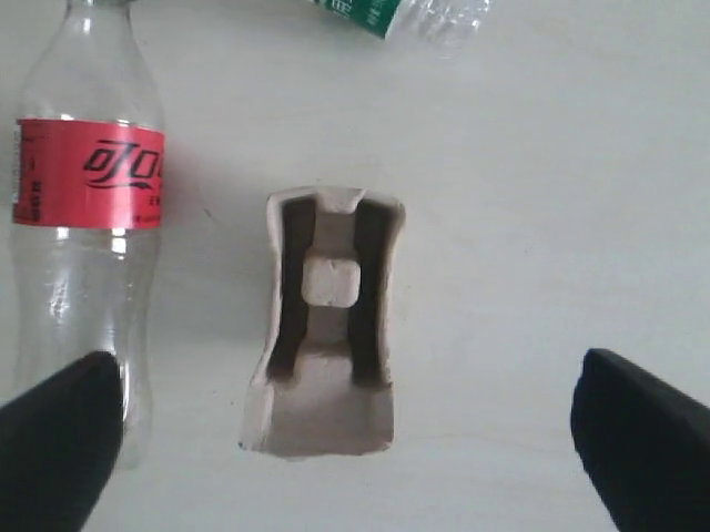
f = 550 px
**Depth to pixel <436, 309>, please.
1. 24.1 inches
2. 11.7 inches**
2

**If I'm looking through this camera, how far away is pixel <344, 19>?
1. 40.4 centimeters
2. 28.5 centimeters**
2

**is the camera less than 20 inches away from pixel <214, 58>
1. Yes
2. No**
1

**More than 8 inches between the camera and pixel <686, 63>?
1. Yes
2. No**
1

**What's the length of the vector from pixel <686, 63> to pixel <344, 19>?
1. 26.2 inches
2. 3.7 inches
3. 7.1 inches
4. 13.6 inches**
3

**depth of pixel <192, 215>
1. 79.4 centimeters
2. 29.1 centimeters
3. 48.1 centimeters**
2

